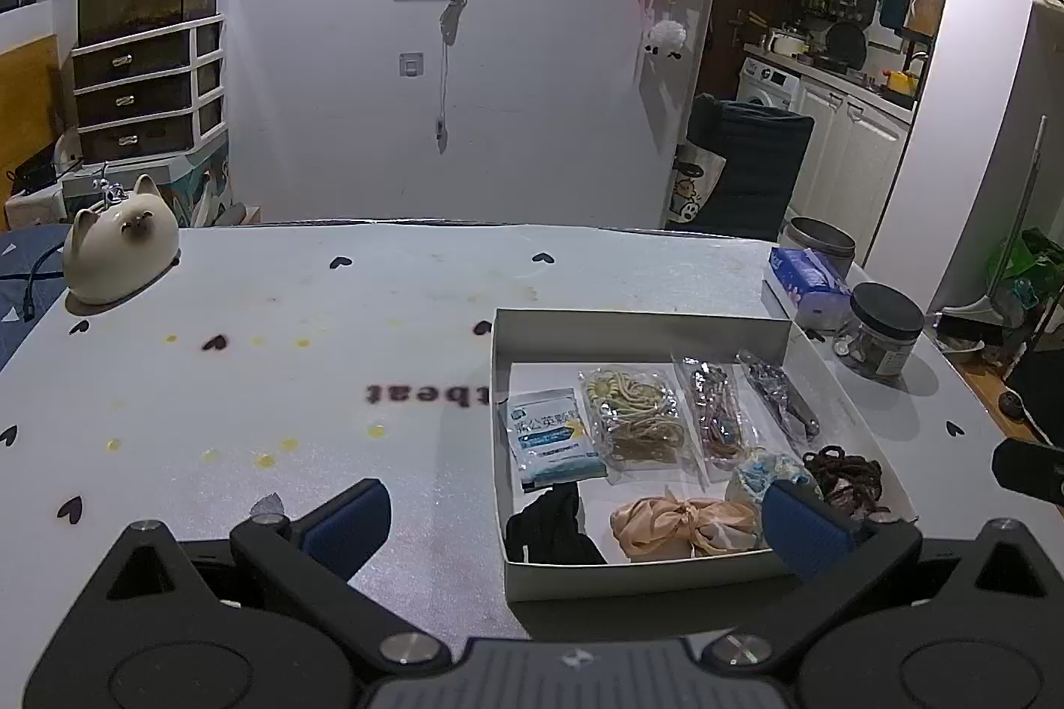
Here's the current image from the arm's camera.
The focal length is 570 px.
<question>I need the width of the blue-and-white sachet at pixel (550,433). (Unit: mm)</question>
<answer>67 millimetres</answer>
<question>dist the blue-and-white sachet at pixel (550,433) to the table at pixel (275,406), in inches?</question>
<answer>9.9 inches</answer>
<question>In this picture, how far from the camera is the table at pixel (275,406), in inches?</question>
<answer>18.0 inches</answer>
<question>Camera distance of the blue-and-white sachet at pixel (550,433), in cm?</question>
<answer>46.9 centimetres</answer>
